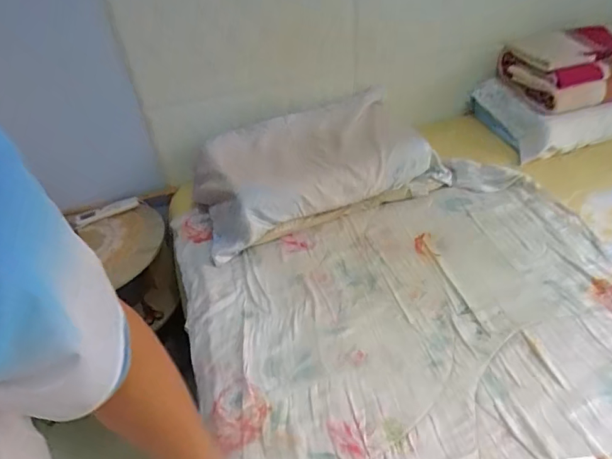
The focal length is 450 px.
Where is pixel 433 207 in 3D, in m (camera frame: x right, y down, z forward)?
(0.356, -0.061, 1.254)

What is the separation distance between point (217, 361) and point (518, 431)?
1.854 feet

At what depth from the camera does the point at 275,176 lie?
125.5 centimetres

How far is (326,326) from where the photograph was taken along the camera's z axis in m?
0.95

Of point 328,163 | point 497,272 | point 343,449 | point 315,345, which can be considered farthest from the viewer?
point 328,163

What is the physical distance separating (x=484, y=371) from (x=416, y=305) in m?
0.20

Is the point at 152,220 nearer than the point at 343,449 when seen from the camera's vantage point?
No

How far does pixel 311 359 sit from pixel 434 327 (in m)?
0.26

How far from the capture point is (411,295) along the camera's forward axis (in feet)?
3.31

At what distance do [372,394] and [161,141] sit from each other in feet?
3.78

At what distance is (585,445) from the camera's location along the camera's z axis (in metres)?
0.70

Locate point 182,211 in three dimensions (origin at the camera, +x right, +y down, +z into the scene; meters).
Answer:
(-0.353, -0.051, 1.281)

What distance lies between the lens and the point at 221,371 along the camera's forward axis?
89.8 cm

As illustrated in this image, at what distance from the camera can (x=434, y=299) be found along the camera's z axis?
985 mm

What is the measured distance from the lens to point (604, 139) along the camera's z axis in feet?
4.86

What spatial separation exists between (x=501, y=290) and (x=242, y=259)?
0.60 metres

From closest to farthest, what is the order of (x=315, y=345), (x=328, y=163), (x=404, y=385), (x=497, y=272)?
(x=404, y=385) < (x=315, y=345) < (x=497, y=272) < (x=328, y=163)

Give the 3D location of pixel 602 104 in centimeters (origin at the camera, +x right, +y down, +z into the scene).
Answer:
(100.0, -42.0, 150.9)

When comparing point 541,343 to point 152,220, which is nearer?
point 541,343

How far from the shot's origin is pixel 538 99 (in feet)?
5.00

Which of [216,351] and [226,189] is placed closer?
[216,351]

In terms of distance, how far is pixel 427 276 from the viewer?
1.04 metres

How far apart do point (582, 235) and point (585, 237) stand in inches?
0.81
